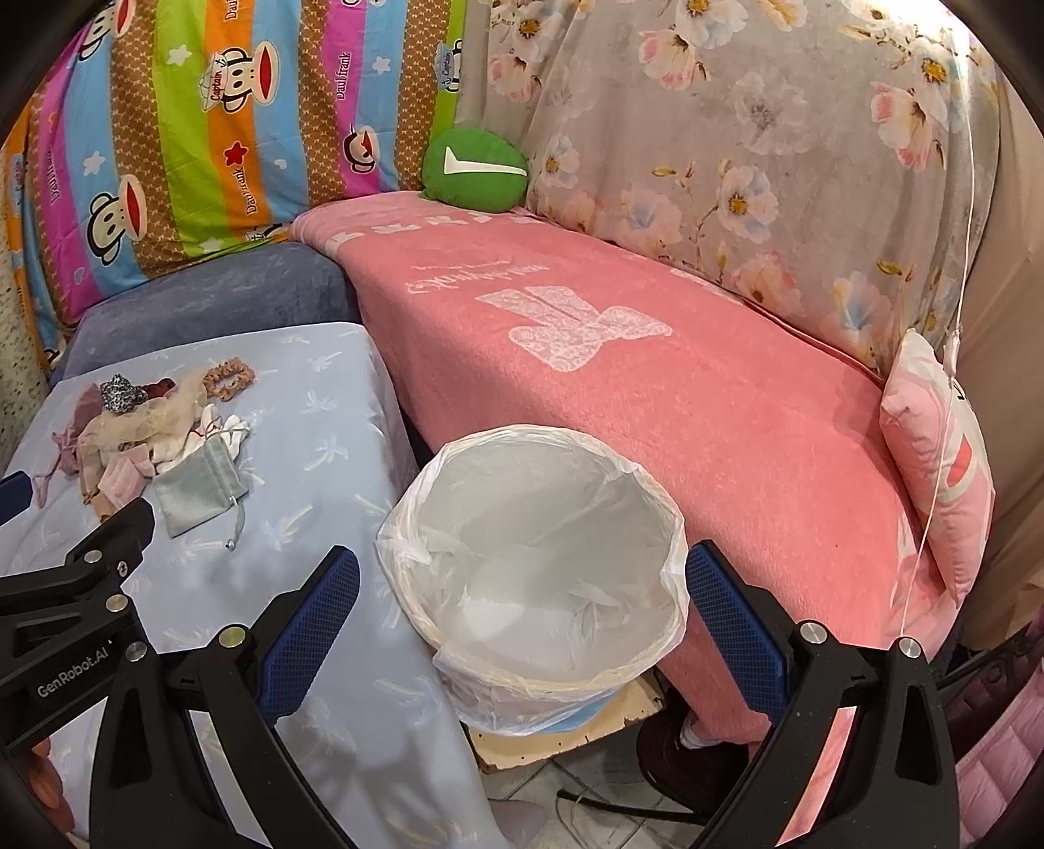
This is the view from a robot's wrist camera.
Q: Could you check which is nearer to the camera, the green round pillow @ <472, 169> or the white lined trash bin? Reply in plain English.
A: The white lined trash bin is nearer.
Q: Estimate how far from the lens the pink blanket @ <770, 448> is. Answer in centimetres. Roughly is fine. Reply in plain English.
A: Depth: 42 centimetres.
